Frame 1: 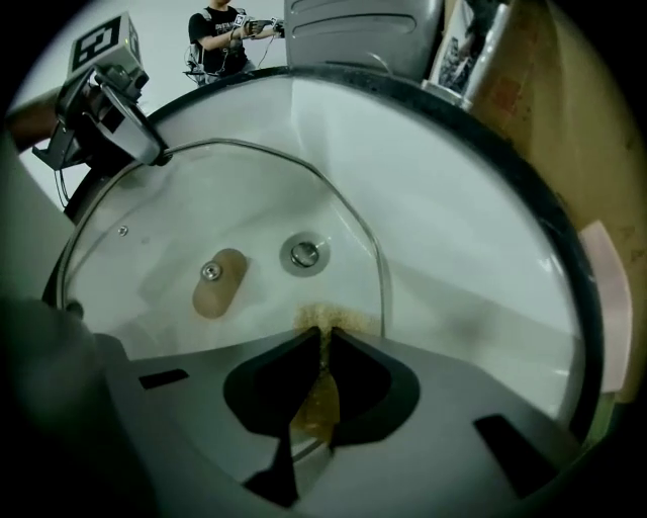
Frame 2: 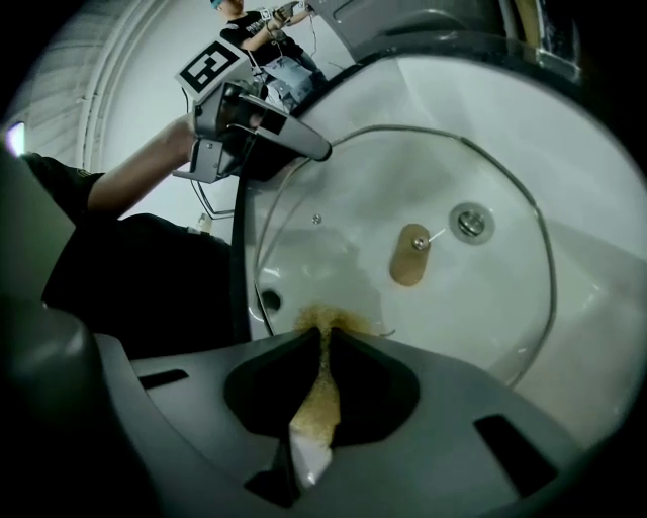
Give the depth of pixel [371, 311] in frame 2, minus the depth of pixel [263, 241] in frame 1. -2.5 centimetres.
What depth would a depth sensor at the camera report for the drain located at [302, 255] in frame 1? 17.9 centimetres.
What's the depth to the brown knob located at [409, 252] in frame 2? 14.1 centimetres.
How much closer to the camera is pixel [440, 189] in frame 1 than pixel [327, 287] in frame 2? 7.9 centimetres.
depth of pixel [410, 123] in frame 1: 7.7 centimetres.
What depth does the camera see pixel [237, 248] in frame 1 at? 16.3 centimetres.
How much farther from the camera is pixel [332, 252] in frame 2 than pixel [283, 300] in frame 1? 2.7 centimetres.
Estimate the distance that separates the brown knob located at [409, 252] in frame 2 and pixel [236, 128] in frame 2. 21.1 centimetres.
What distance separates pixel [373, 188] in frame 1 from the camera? 13.5 centimetres.
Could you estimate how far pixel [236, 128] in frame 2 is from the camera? 11.1 centimetres.
